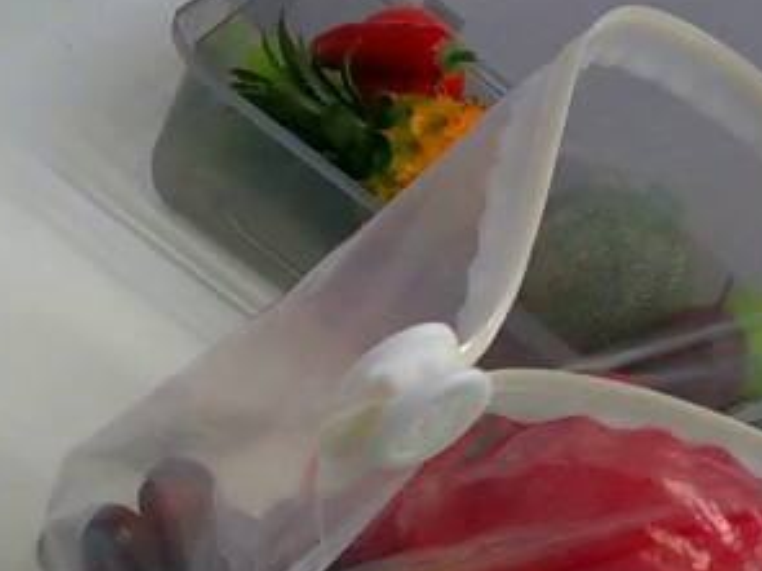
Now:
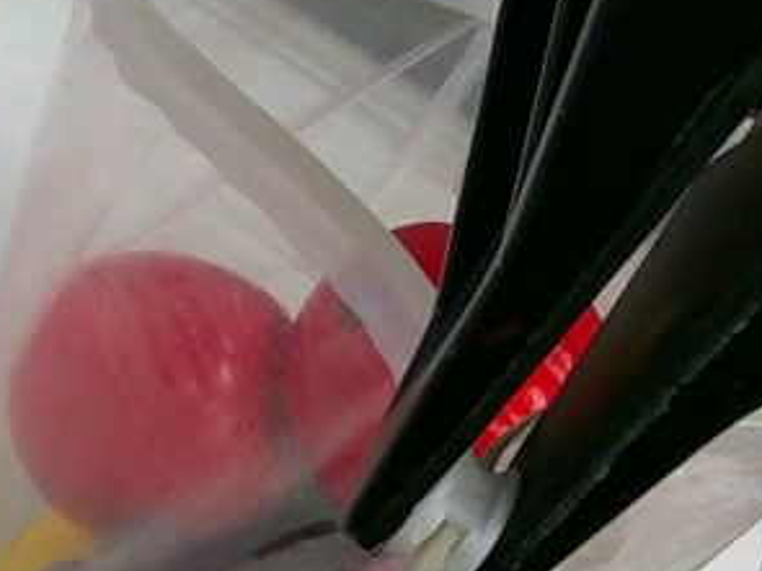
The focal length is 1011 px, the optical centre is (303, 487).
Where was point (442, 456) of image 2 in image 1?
moved
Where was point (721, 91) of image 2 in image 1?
moved
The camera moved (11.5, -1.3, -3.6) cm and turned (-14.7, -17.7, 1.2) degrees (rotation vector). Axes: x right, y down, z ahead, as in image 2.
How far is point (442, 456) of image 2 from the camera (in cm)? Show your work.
Same point in image 1: it moved, so can't triangulate
Depth ≈ 10.4 cm
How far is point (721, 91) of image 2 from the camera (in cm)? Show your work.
Same point in image 1: it moved, so can't triangulate
Depth ≈ 7.6 cm
